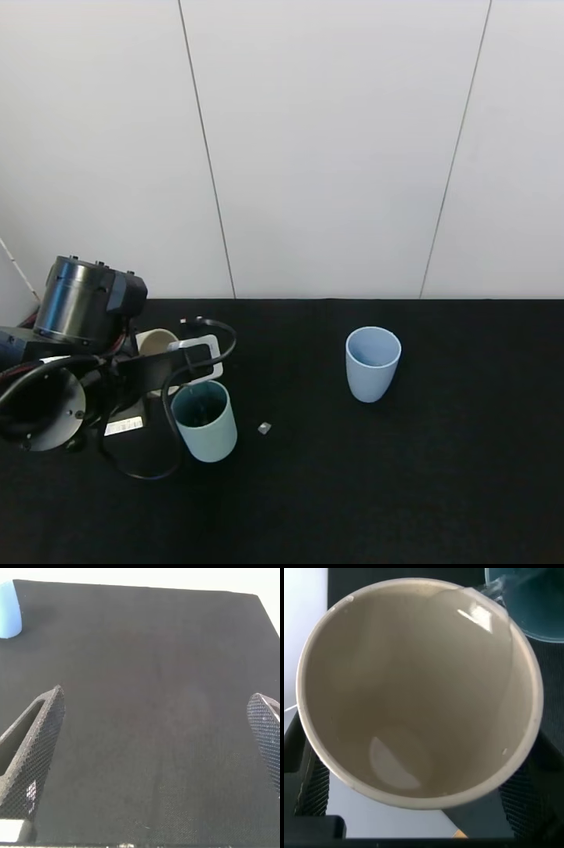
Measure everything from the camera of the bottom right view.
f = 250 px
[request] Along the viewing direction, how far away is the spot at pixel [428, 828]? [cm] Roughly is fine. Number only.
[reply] 45
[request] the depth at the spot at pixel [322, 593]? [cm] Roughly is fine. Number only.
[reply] 40
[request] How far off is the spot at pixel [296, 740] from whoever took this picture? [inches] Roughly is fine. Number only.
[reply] 3
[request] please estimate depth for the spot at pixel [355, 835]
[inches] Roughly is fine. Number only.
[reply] 16
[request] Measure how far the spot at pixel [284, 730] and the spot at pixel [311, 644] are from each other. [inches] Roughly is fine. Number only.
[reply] 20
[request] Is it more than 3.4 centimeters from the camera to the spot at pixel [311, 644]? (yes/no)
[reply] yes
